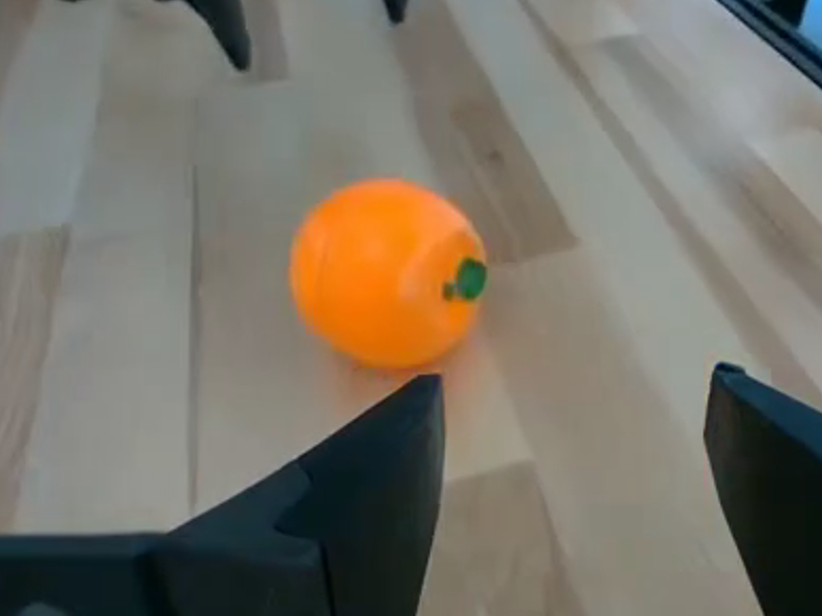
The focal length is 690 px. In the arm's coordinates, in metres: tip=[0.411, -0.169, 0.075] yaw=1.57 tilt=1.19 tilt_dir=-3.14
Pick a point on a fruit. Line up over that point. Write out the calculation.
Fruit: pixel (384, 272)
Going straight down, the gripper lands at: (551, 614)
Offset right in the image ≈ -0.043 m
Offset up in the image ≈ 0.070 m
Image right, in the arm's axes = (cos(yaw), sin(yaw)) = (cos(1.57), sin(1.57)) = (0.001, 1.000)
Image up, in the arm's axes = (-sin(yaw), cos(yaw)) = (-1.000, 0.001)
Move = offset right × image right + offset up × image up = -0.043 × (0.001, 1.000) + 0.070 × (-1.000, 0.001) = (-0.070, -0.043) m
New position = tip + move = (0.411, -0.169) + (-0.070, -0.043) = (0.341, -0.212) m
Distance to move = √((-0.070)² + (-0.043)²) = 0.082 m
Lined up already (within 0.02 m)? 0.082 ≥ 0.02, so no
